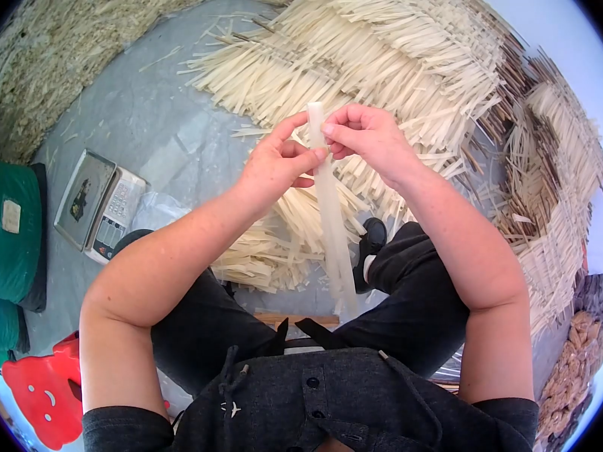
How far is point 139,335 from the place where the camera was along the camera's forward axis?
0.618 ft

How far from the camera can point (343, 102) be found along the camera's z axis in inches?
30.04

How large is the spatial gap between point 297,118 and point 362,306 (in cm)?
65.5

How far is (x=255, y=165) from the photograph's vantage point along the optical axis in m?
0.239

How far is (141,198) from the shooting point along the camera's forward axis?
57.6cm

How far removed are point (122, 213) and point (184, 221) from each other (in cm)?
62.2

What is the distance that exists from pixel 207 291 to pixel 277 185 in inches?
8.14

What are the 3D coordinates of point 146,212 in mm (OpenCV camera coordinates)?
(-467, -40, 584)

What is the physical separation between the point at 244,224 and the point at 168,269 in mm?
95

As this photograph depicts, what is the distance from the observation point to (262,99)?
2.403 feet

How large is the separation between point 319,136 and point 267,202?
0.359 ft

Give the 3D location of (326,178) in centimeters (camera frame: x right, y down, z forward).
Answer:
(3.2, -6.1, 29.1)

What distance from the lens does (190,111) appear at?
0.740 meters

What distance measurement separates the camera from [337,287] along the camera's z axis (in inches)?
12.82

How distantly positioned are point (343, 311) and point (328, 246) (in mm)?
499

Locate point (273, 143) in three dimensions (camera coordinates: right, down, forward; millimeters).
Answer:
(-32, -94, 252)

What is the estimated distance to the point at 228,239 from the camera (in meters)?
0.241

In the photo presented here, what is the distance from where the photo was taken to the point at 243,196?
232mm
